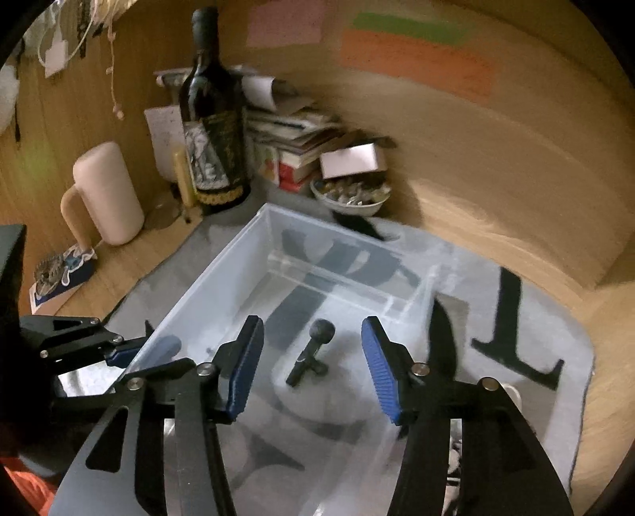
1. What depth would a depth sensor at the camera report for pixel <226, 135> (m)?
0.229
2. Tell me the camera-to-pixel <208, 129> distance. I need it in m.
0.216
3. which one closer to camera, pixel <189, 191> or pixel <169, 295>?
pixel <169, 295>
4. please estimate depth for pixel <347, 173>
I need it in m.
0.295
